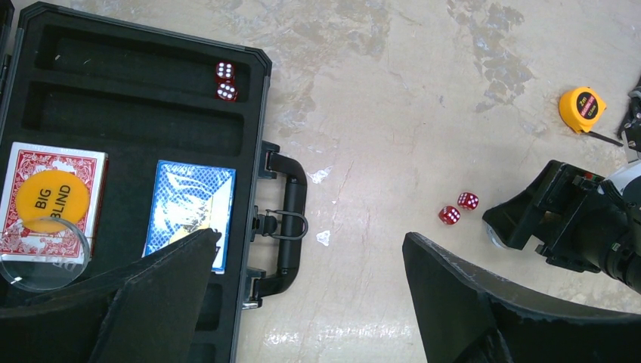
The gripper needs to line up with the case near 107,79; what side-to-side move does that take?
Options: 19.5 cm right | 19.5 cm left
19.5 cm left
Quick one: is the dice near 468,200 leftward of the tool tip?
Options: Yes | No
No
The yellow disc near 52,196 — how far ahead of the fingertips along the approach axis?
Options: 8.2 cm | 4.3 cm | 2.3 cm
8.2 cm
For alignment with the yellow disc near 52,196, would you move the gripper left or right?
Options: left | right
left
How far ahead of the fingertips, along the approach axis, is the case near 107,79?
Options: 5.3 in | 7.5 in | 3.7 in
7.5 in
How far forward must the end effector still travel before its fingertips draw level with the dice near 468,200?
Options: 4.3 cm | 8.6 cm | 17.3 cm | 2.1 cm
17.3 cm
